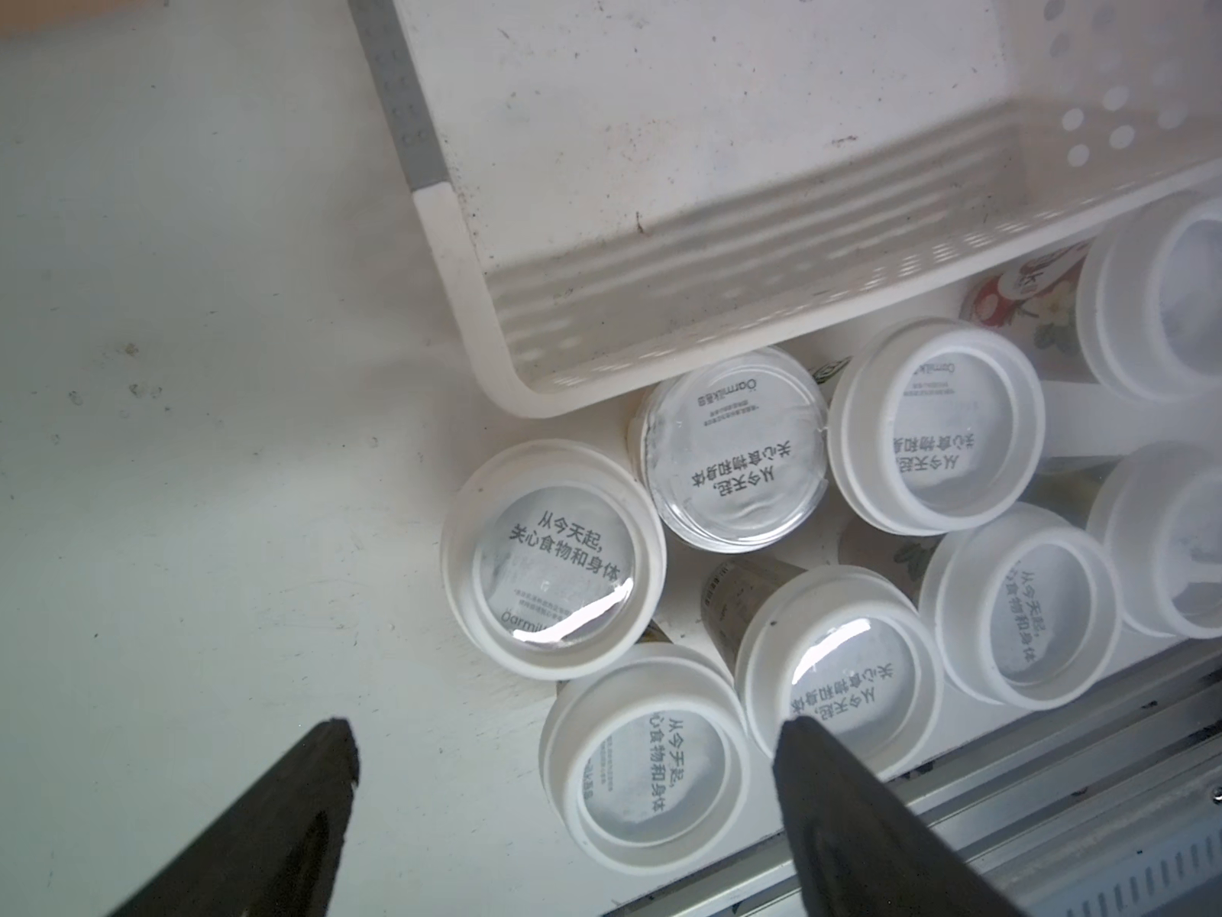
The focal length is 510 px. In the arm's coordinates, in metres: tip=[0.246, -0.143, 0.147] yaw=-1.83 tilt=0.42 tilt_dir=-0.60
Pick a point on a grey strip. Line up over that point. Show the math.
Grey strip: pixel (413, 147)
Spot straight below the gripper: (538, 606)
Error right in the picture: about -0.033 m
Error up in the picture: about 0.122 m
Picture right, in the arm's axes = (cos(yaw), sin(yaw)) = (cos(-1.83), sin(-1.83)) = (-0.256, -0.967)
Picture up, in the arm's axes = (-sin(yaw), cos(yaw)) = (0.967, -0.256)
Move = error right * picture right + error up * picture up = -0.033 * (-0.256, -0.967) + 0.122 * (0.967, -0.256) = (0.126, 0.001) m
New position = tip + move = (0.246, -0.143) + (0.126, 0.001) = (0.372, -0.142) m
Length of the move = sqrt(0.126^2 + 0.001^2) = 0.126 m
Lined up before moving (within 0.02 m)? 0.126 >= 0.02, so no
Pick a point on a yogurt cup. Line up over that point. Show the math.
Yogurt cup: pixel (551, 533)
Spot straight below the gripper: (538, 606)
Error right in the picture: about 0.004 m
Error up in the picture: about 0.022 m
Picture right, in the arm's axes = (cos(yaw), sin(yaw)) = (cos(-1.83), sin(-1.83)) = (-0.256, -0.967)
Picture up, in the arm's axes = (-sin(yaw), cos(yaw)) = (0.967, -0.256)
Move = error right * picture right + error up * picture up = 0.004 * (-0.256, -0.967) + 0.022 * (0.967, -0.256) = (0.020, -0.009) m
New position = tip + move = (0.246, -0.143) + (0.020, -0.009) = (0.266, -0.152) m
Length of the move = sqrt(0.020^2 + (-0.009)^2) = 0.022 m
Lined up before moving (within 0.02 m)? 0.022 >= 0.02, so no
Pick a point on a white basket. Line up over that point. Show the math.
White basket: pixel (698, 176)
Spot straight below the gripper: (538, 606)
Error right in the picture: about 0.077 m
Error up in the picture: about 0.154 m
Picture right, in the arm's axes = (cos(yaw), sin(yaw)) = (cos(-1.83), sin(-1.83)) = (-0.256, -0.967)
Picture up, in the arm's axes = (-sin(yaw), cos(yaw)) = (0.967, -0.256)
Move = error right * picture right + error up * picture up = 0.077 * (-0.256, -0.967) + 0.154 * (0.967, -0.256) = (0.129, -0.114) m
New position = tip + move = (0.246, -0.143) + (0.129, -0.114) = (0.375, -0.257) m
Length of the move = sqrt(0.129^2 + (-0.114)^2) = 0.172 m
Lined up before moving (within 0.02 m)? 0.172 >= 0.02, so no
